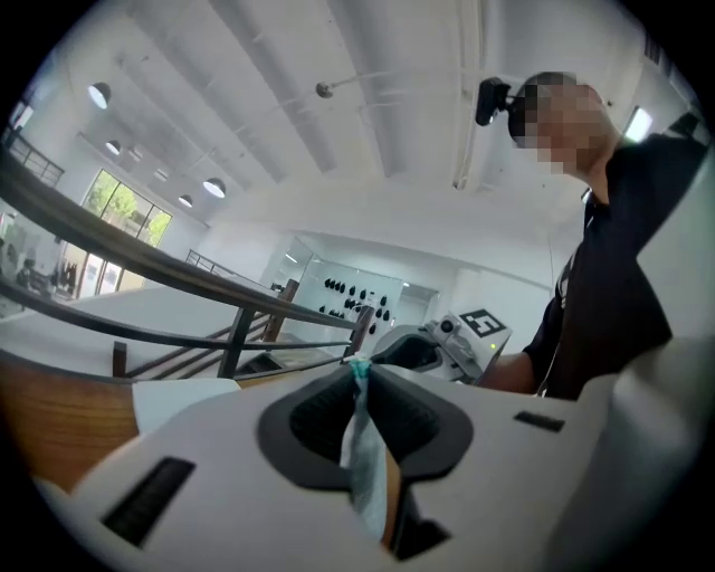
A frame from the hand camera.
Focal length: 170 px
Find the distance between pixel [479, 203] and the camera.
The depth is 207.6 centimeters.
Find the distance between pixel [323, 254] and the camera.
The depth is 476.7 centimeters.
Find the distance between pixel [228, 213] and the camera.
The depth is 424.4 centimeters.
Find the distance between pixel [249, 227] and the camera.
The depth is 377.8 centimeters.
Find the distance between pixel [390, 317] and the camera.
The depth is 395.4 centimeters.
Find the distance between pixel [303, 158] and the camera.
The depth is 301.7 centimeters.
